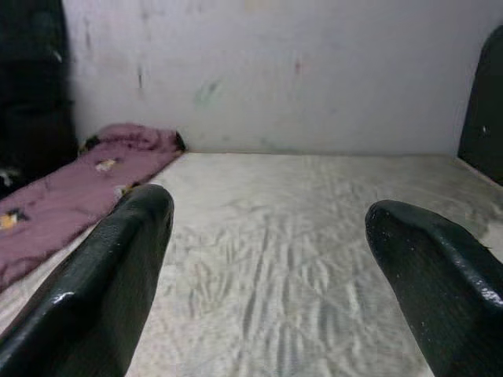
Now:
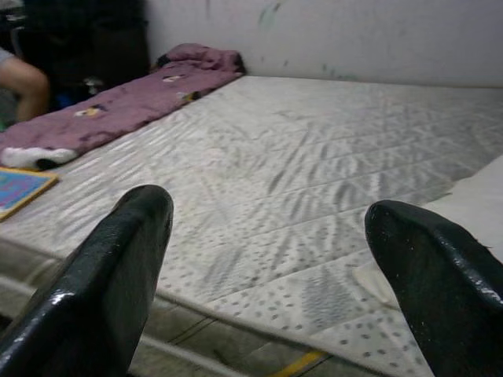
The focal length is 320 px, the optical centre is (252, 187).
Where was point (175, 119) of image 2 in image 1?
hidden
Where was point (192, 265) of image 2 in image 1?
out of view
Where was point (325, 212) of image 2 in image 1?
[314, 355]
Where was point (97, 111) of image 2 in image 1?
[15, 220]
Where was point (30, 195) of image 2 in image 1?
out of view
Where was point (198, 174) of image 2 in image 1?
[155, 313]
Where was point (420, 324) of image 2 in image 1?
on the gripper
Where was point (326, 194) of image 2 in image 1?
[308, 324]
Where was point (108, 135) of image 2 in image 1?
[32, 261]
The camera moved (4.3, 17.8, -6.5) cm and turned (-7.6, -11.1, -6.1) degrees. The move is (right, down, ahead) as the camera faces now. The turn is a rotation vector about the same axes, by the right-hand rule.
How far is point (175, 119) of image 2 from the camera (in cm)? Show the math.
Same point in image 1: hidden, so can't triangulate
Depth by eye ≈ 109.5 cm
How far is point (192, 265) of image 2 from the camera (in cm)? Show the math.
Same point in image 1: out of view, so can't triangulate
Depth by eye ≈ 49.8 cm
